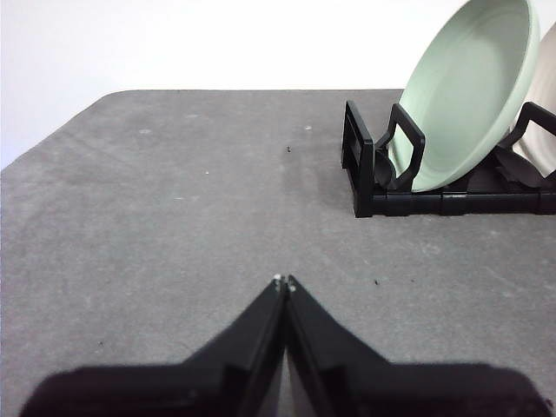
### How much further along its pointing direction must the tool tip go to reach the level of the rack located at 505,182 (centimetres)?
Something like 28.8cm.

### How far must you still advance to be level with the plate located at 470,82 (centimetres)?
Close to 29.8cm.

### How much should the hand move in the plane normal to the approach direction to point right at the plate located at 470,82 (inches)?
You'd move 7.3in right and 2.0in up.

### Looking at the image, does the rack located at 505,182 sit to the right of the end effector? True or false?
true

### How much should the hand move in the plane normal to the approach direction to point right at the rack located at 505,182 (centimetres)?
Shift 23.4cm right and 4.9cm down.

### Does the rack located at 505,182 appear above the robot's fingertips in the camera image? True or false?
True.

